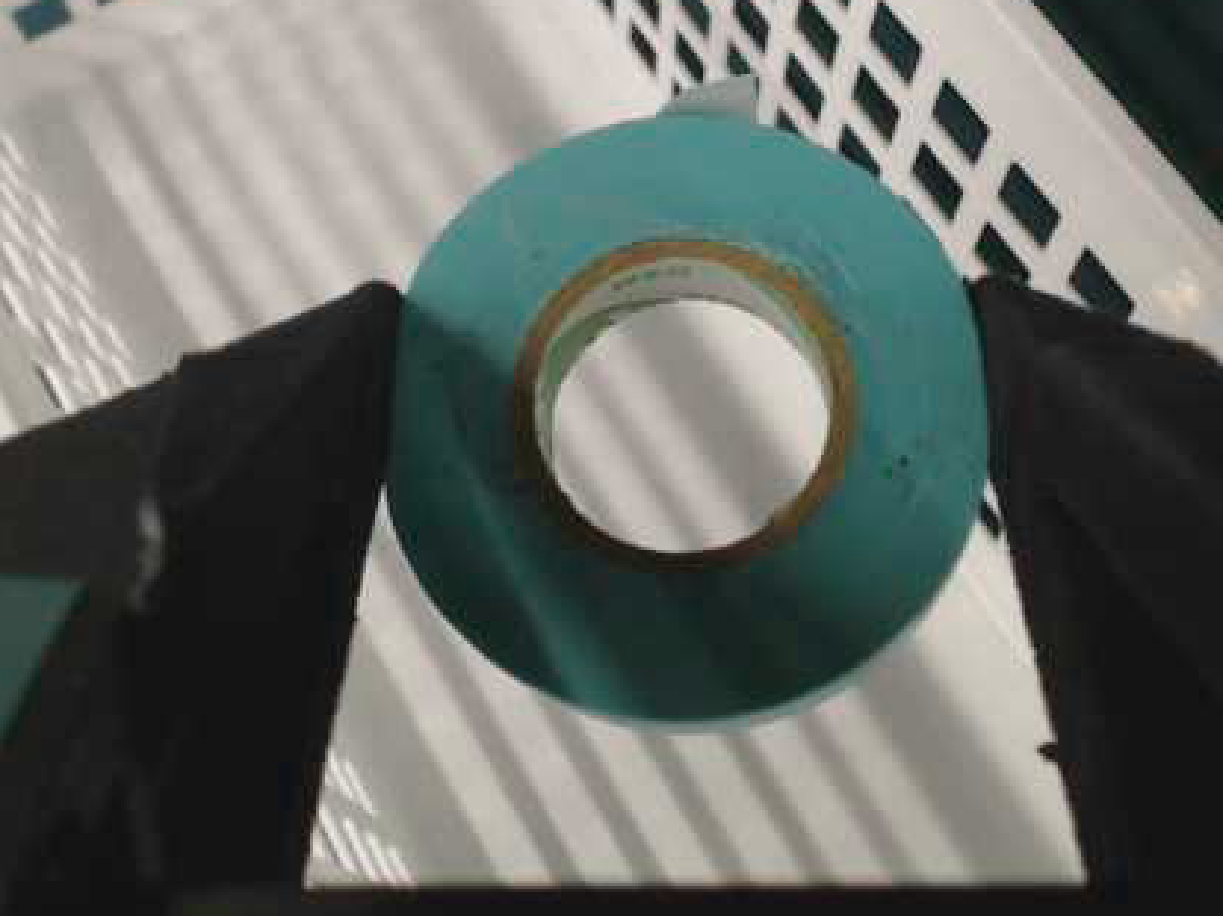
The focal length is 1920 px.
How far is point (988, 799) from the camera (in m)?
0.321
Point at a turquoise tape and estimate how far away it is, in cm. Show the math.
Pixel: (672, 642)
Endpoints: (398, 401), (984, 439)
Size in the image = √((984 − 398)² + (439 − 401)²) = 587 px
Actual size ≈ 4.5 cm
Depth = focal length × actual size / size in the image = 1920 × 4.5 / 587 = 14.7 cm
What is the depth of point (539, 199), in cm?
15.8
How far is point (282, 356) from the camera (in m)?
0.130
